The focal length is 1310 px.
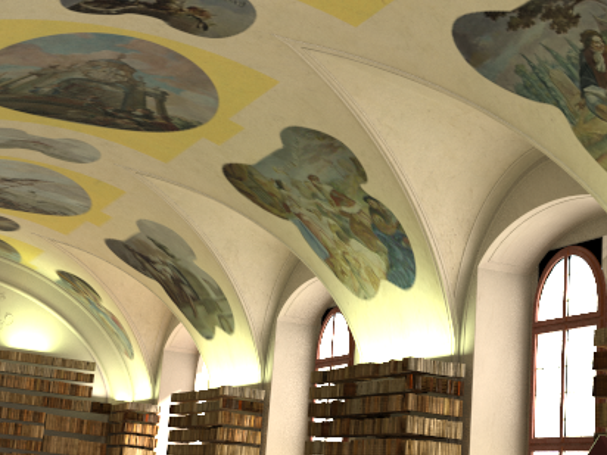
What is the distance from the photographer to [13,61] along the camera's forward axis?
60.2 feet

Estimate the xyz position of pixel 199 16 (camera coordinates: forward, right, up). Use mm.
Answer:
(16374, -1309, 2665)

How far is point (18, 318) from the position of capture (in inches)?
1350

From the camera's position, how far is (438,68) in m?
15.7

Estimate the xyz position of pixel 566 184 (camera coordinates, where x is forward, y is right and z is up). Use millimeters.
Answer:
(17443, 3401, 570)

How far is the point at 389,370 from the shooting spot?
19211 millimetres

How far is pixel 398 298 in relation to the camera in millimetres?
20576

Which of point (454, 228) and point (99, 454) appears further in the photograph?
point (99, 454)

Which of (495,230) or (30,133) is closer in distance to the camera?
(495,230)

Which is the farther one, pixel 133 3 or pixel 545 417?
pixel 545 417

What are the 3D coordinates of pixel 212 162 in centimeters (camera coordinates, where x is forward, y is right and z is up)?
(2172, -151, 108)

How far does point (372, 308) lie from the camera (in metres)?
21.5

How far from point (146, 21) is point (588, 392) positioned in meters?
7.62

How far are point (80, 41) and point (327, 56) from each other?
11.5 feet

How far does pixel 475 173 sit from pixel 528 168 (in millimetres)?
717

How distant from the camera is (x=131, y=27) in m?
17.0

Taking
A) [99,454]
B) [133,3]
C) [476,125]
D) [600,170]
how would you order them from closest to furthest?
[600,170] < [133,3] < [476,125] < [99,454]

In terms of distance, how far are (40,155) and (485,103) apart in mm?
10826

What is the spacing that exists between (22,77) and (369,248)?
5964 millimetres

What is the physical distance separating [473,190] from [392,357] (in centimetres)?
364

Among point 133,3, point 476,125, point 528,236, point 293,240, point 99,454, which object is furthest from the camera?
point 99,454

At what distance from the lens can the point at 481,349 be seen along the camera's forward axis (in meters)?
19.1

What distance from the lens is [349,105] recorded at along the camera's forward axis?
1758 cm
